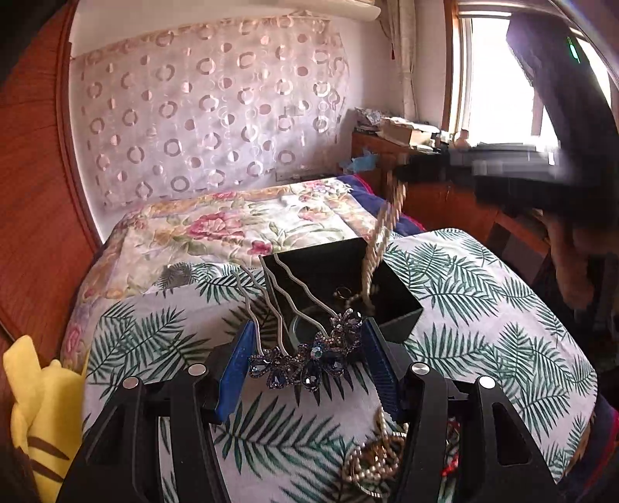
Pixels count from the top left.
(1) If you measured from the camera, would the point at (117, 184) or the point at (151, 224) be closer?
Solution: The nearer one is the point at (151, 224).
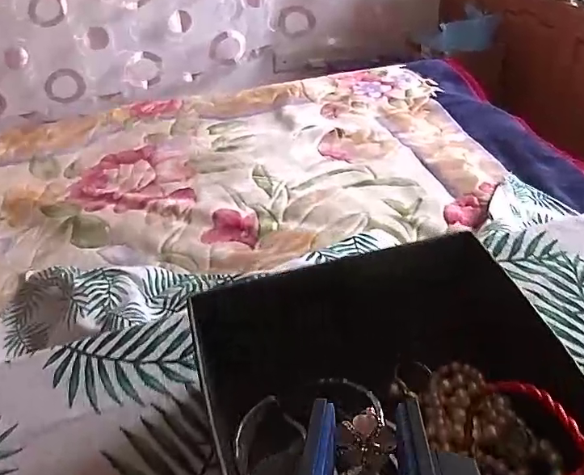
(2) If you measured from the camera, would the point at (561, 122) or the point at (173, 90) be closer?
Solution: The nearer one is the point at (561, 122).
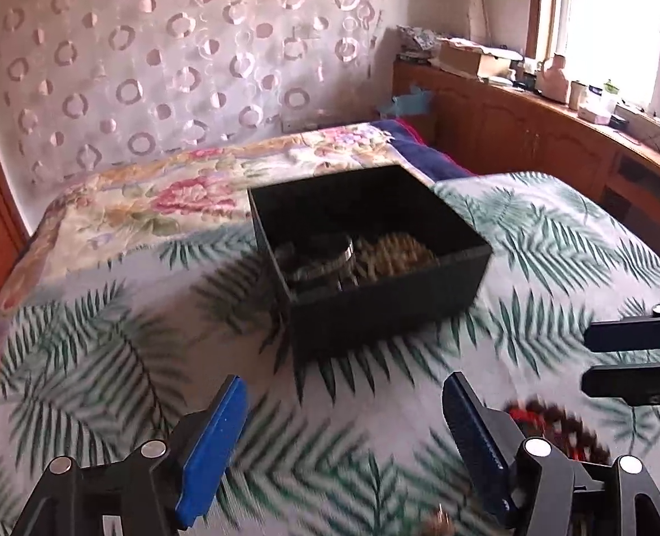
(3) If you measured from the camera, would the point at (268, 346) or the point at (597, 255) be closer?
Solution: The nearer one is the point at (268, 346).
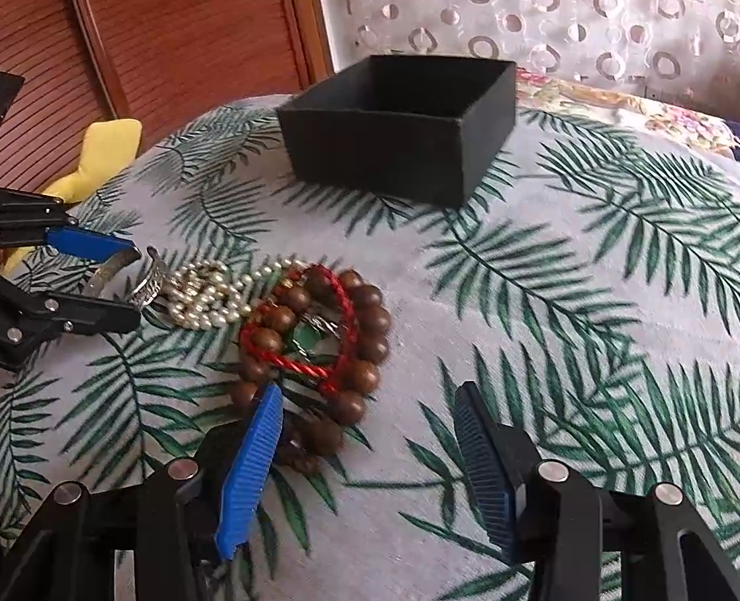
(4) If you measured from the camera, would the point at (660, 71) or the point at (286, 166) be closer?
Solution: The nearer one is the point at (286, 166).
